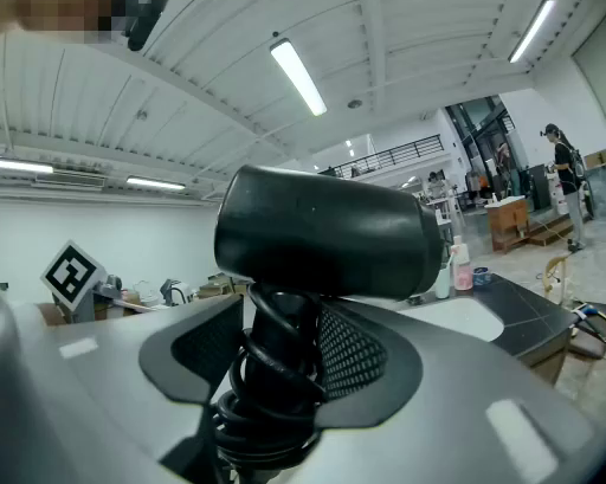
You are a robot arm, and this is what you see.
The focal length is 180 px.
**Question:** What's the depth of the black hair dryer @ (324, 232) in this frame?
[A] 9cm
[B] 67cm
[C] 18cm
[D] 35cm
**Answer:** A

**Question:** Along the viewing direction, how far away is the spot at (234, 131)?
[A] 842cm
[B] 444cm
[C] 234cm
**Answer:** C

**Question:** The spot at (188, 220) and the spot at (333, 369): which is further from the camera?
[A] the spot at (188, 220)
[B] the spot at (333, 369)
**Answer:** A

